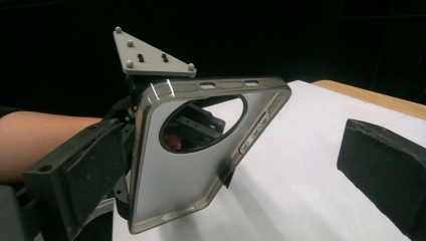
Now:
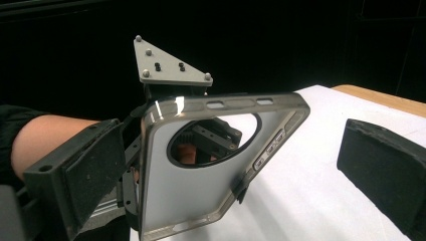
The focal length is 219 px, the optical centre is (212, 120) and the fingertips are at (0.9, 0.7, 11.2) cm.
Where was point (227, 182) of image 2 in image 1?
[214, 167]
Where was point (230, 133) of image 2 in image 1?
[214, 122]
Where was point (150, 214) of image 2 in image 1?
[140, 203]
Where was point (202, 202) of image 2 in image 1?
[190, 189]
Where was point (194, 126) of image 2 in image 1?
[180, 115]
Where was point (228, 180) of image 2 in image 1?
[215, 165]
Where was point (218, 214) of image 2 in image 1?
[205, 201]
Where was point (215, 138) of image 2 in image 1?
[200, 127]
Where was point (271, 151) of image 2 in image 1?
[256, 134]
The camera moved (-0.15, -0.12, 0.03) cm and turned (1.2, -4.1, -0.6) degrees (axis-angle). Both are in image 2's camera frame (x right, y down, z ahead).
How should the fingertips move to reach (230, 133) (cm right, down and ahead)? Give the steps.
Match in image 1: (214, 122)
Lens distortion: small
With the camera's turn undone = (214, 122) rotated by (-1.2, 4.1, 0.6) degrees = (230, 127)
Shift in y = 127 − 133 = -6 px, too small to triangulate
Estimated depth ≈ 21.9 cm
Right of the camera = (x − centre x) × depth ÷ focal length = (230 − 212) × 21.9 ÷ 219 = 1.8 cm
Down from the camera = (y − centre y) × depth ÷ focal length = (133 − 120) × 21.9 ÷ 219 = 1.3 cm
From the fingertips = (right, down, depth) − fingertips = (1.8, 1.3, 21.9) − (0.9, 0.7, 11.2) = (0.9, 0.6, 10.7) cm
Between the fingers? no
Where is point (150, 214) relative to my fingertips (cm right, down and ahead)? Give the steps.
Match in image 1: (140, 203)
Lens distortion: small
With the camera's turn undone = (140, 203) rotated by (-1.2, 4.1, 0.6) degrees = (156, 206)
Shift in y = 206 − 214 = -8 px, too small to triangulate
Estimated depth ≈ 15.7 cm
Right of the camera = (x − centre x) × depth ÷ focal length = (150 − 212) × 15.7 ÷ 219 = -4.4 cm
Down from the camera = (y − centre y) × depth ÷ focal length = (214 − 120) × 15.7 ÷ 219 = 6.7 cm
From the fingertips = (right, down, depth) − fingertips = (-4.4, 6.7, 15.7) − (0.9, 0.7, 11.2) = (-5.3, 6.0, 4.5) cm
Between the fingers? no
